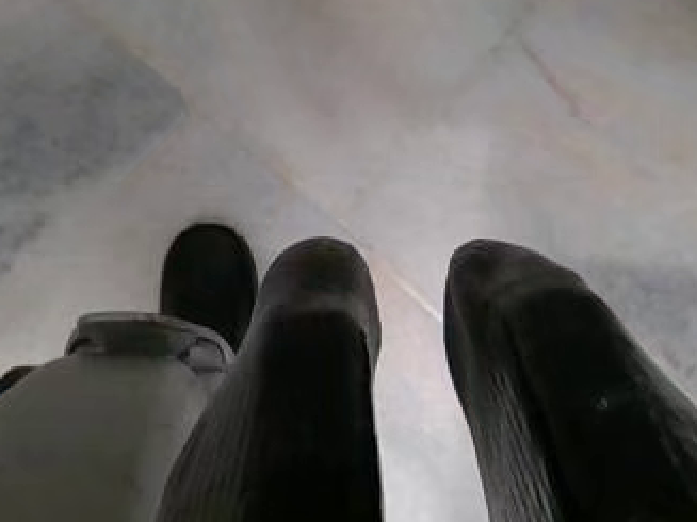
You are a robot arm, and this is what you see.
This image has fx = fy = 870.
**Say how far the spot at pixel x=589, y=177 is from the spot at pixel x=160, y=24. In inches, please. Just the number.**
13.7

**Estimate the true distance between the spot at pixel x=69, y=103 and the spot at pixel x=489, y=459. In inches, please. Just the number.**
24.0

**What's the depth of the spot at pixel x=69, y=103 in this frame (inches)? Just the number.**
25.0

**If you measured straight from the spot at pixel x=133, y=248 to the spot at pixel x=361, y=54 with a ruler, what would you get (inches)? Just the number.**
8.9

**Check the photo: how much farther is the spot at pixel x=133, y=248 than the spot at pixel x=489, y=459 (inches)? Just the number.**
22.2

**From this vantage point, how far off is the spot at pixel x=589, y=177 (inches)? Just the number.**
26.5

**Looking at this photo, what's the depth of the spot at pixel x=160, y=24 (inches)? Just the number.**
25.0

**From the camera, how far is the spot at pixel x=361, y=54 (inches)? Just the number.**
25.5

